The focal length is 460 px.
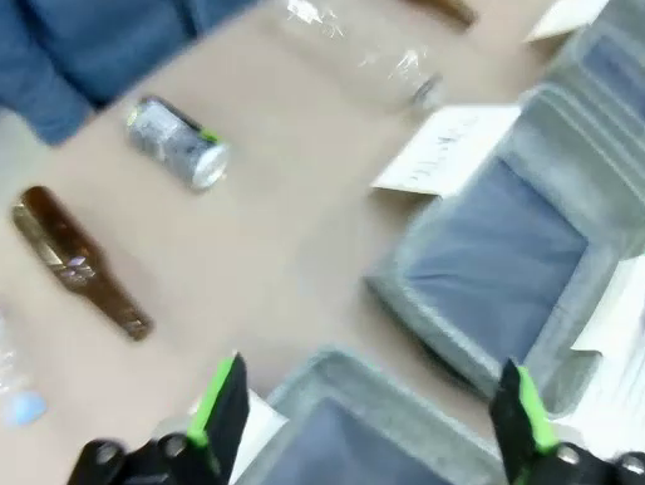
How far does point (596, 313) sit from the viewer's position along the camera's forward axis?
1.345 ft

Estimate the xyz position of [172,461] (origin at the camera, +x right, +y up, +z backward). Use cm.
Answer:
(-3.4, -4.8, -8.9)

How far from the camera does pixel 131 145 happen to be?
1.538ft

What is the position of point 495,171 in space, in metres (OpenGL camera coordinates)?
(0.197, 0.083, -0.494)

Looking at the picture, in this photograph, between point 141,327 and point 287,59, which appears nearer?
point 141,327

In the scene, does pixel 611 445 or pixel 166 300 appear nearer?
pixel 166 300

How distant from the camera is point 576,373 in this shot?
37.6 centimetres

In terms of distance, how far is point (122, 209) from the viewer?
445 mm

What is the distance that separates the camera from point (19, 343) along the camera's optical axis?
0.385 m

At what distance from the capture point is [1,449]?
13.57 inches

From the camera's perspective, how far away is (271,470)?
1.236 feet

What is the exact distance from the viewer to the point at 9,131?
1.394m

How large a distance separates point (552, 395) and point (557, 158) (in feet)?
0.880

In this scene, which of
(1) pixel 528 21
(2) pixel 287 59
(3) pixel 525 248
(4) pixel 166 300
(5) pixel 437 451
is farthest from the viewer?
(1) pixel 528 21

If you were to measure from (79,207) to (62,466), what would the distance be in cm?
26.6

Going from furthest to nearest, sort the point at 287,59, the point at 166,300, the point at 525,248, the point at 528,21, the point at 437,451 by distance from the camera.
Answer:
1. the point at 528,21
2. the point at 287,59
3. the point at 525,248
4. the point at 166,300
5. the point at 437,451

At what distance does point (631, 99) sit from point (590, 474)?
71.5 cm

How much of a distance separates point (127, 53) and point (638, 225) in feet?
2.174

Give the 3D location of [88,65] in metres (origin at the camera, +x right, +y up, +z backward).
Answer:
(-0.297, 0.226, -0.497)

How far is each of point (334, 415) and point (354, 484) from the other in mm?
70

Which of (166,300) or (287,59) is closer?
(166,300)

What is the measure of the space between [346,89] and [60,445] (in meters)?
0.496

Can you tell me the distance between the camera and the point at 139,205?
0.448m
